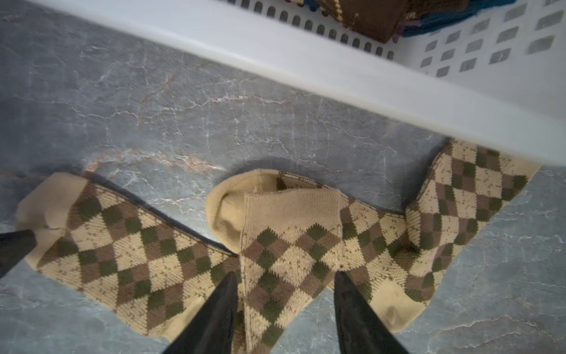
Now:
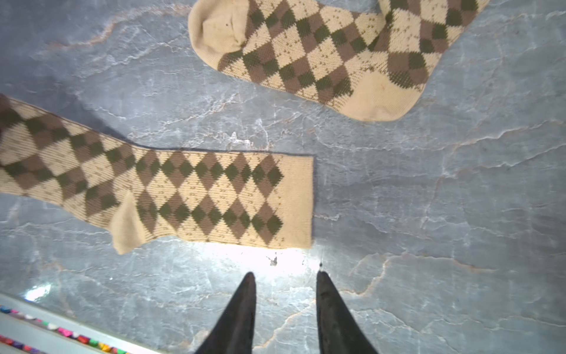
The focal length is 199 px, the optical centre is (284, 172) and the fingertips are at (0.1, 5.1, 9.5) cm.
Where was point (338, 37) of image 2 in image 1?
[364, 239]
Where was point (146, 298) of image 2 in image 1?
out of view
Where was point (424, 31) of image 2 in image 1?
[437, 253]
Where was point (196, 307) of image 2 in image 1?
out of view
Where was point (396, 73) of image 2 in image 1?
[410, 289]
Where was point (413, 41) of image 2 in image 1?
[429, 265]
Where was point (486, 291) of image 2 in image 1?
out of view
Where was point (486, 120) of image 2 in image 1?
[465, 313]
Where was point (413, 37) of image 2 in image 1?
[429, 263]
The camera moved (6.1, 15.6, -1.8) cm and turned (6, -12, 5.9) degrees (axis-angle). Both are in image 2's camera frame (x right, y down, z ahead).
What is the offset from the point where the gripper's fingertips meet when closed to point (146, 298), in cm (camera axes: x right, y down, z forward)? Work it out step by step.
Same point in image 1: out of view, so can't triangulate
Depth ~ 18.6 cm
Right of the camera ~ -12.9 cm
Down from the camera ~ 11.1 cm
Offset = (right, down, depth) - fingertips = (-12.9, 11.1, 18.6) - (0.1, 5.1, 9.5) = (-13.0, 6.0, 9.1) cm
Would closing now pinch that exact spot? no
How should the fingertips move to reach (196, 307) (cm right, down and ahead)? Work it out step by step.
Same point in image 1: out of view, so can't triangulate
Depth ~ 17.9 cm
Right of the camera ~ -8.0 cm
Down from the camera ~ 11.4 cm
Offset = (right, down, depth) - fingertips = (-8.0, 11.4, 17.9) - (0.1, 5.1, 9.5) = (-8.1, 6.3, 8.4) cm
Would closing now pinch that exact spot? no
